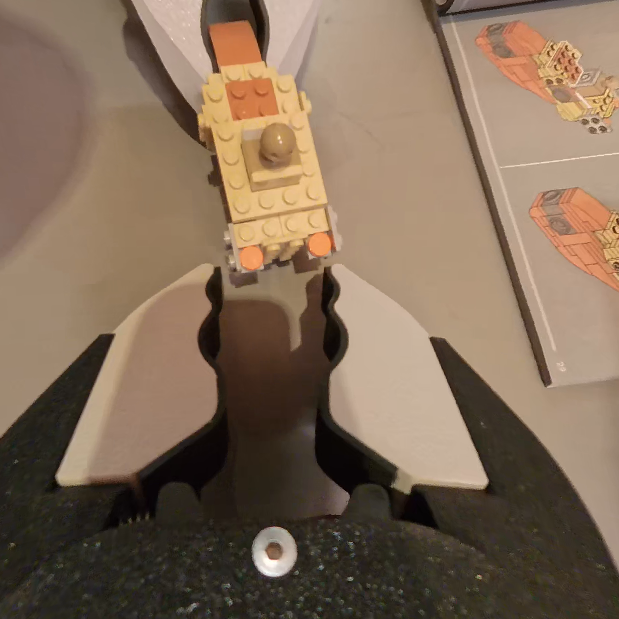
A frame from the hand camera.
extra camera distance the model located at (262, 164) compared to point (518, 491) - 4.4 cm.
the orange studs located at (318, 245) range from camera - 12.7 cm.
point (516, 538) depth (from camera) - 6.0 cm.
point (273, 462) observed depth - 14.2 cm.
